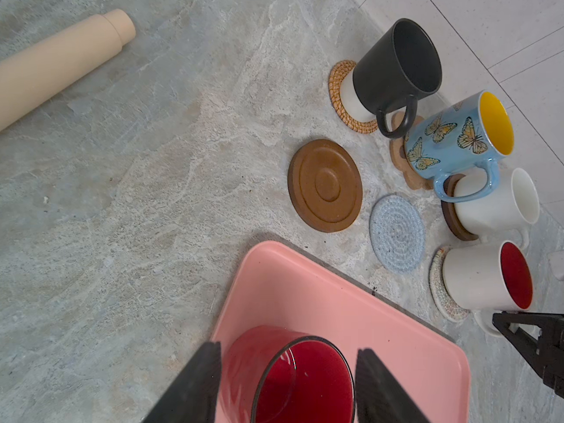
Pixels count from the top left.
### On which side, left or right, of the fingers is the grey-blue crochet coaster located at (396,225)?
Right.

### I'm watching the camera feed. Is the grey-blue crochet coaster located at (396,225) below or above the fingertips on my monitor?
Above.

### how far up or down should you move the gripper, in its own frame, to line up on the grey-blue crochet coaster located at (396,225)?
5.6 in down.

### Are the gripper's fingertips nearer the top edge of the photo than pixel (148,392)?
Yes.

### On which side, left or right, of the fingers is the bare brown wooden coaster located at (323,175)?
Right.

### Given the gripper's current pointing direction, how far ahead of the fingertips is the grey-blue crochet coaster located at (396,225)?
Roughly 11.3 in.

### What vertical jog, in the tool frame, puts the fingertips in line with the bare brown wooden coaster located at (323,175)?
2.5 in down.

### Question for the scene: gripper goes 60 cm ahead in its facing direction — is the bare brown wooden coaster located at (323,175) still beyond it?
No.

